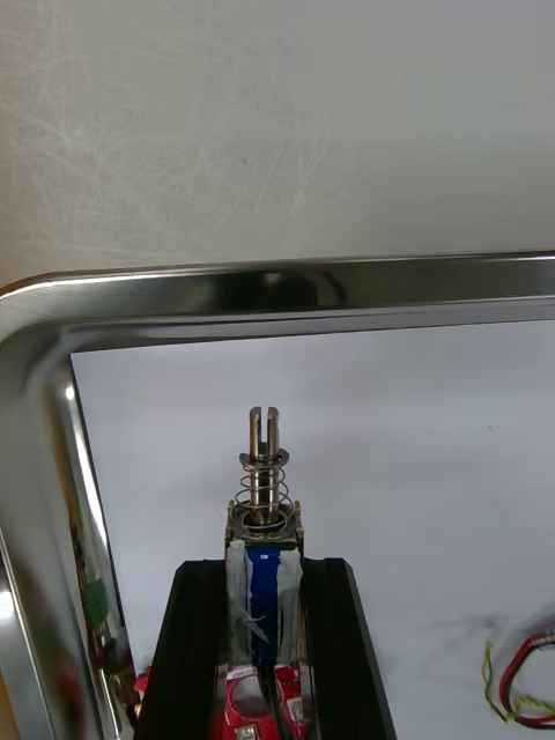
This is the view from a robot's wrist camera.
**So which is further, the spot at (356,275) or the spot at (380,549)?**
It would be the spot at (380,549).

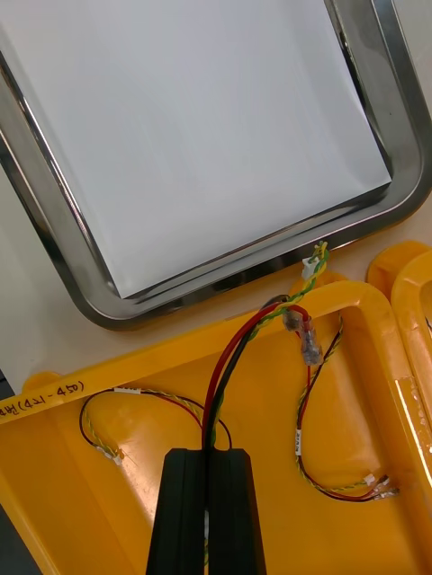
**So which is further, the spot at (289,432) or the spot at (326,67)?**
It would be the spot at (289,432).

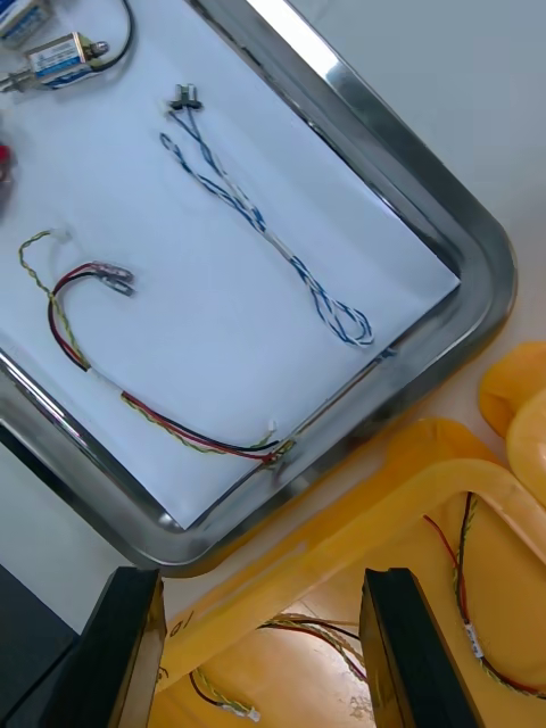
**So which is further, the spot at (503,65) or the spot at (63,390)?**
It would be the spot at (63,390).

